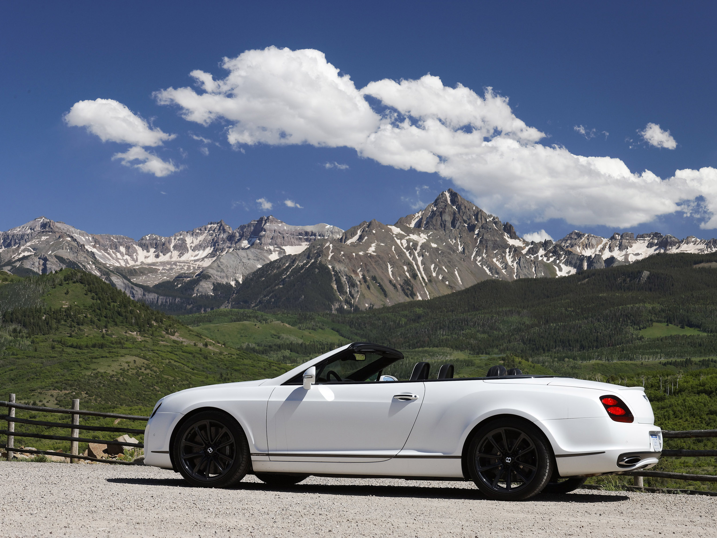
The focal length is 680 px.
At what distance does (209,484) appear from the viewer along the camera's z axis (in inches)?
327

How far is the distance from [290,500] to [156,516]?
154 centimetres

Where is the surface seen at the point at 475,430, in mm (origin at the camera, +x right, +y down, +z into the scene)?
(1305, 1806, 7606)

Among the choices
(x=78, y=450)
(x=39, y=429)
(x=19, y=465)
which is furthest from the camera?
(x=39, y=429)

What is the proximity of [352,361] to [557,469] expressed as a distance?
275 centimetres

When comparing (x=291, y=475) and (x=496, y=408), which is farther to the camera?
(x=291, y=475)

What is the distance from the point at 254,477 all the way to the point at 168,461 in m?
1.75

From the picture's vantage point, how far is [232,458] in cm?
836

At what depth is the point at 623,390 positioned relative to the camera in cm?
758

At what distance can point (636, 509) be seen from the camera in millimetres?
7467

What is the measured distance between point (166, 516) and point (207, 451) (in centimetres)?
219

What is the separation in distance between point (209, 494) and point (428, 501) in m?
2.43

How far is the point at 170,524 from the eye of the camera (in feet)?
19.5

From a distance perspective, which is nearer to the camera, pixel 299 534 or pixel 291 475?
pixel 299 534

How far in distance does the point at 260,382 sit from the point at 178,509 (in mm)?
2282

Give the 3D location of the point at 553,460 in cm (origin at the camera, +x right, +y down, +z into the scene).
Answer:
(211, 207, 735)

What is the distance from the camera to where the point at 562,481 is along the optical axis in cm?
856

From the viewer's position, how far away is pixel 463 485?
30.5ft

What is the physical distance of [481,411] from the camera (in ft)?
24.7

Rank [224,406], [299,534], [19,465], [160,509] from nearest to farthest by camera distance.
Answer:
[299,534]
[160,509]
[224,406]
[19,465]

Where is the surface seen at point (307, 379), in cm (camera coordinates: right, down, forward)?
(-61, 134, 820)

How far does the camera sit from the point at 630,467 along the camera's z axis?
7199 mm

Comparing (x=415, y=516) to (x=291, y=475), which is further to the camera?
(x=291, y=475)
